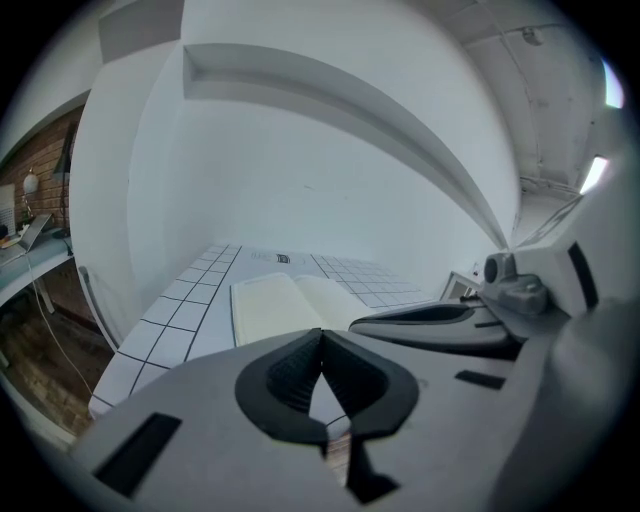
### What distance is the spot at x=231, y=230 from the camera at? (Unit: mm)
538 mm

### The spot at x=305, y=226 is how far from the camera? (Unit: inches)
24.8 in

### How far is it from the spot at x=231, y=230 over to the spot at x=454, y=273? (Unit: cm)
185.4 cm

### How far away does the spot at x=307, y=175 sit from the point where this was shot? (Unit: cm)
56.4 cm

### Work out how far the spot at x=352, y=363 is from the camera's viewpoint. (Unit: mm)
67 mm

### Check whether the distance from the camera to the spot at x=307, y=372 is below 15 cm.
yes

